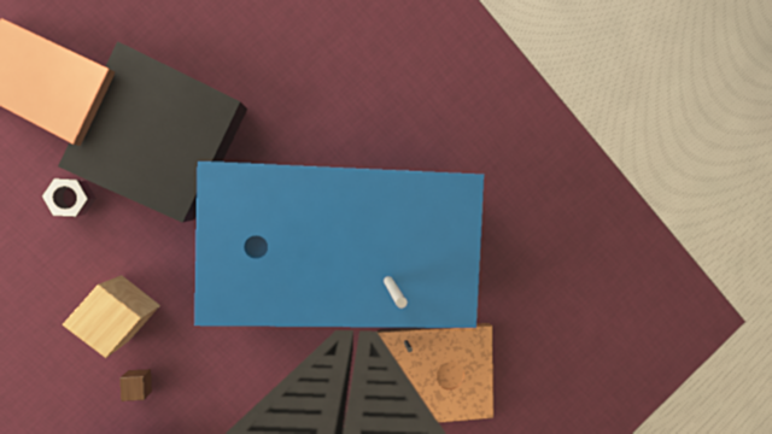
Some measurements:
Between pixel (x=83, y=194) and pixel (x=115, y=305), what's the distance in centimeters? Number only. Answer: 8.4
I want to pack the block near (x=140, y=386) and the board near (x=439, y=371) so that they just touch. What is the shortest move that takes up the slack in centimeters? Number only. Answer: 17.5
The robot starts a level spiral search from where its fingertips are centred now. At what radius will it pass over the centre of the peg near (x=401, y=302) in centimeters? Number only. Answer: 3.4
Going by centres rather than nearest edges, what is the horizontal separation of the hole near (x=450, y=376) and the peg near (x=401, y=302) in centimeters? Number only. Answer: 10.9
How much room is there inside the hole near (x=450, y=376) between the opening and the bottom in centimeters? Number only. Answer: 0.4
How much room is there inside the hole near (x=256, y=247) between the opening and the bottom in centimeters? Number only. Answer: 0.7
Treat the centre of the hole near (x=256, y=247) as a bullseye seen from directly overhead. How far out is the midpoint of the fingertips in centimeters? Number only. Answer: 5.4
